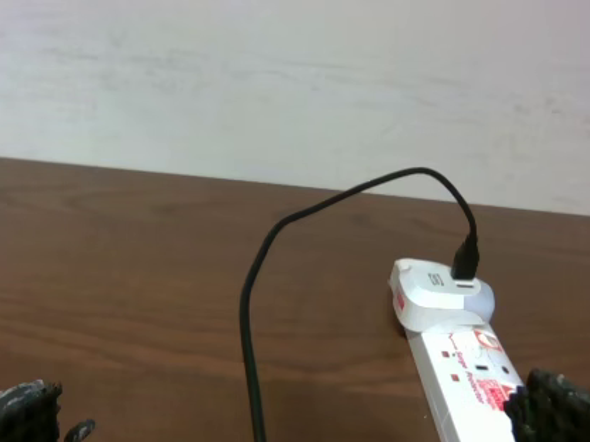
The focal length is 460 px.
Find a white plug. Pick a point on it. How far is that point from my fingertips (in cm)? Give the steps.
Where the fingertips would meet: pixel (274, 421), depth: about 9.5 cm
White plug: pixel (441, 305), depth: about 33.9 cm
Forward = object depth - fingertip depth = 33.9 - 9.5 = 24.4 cm
Right of the fingertips: about 12.3 cm
Down from the fingertips: about 0.4 cm
Total distance = sqrt(forward^2 + right^2 + down^2) = sqrt(24.4^2 + 12.3^2 + 0.4^2) = 27.3 cm
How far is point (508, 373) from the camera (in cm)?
31.6
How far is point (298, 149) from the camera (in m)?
0.601
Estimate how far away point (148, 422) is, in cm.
28.4
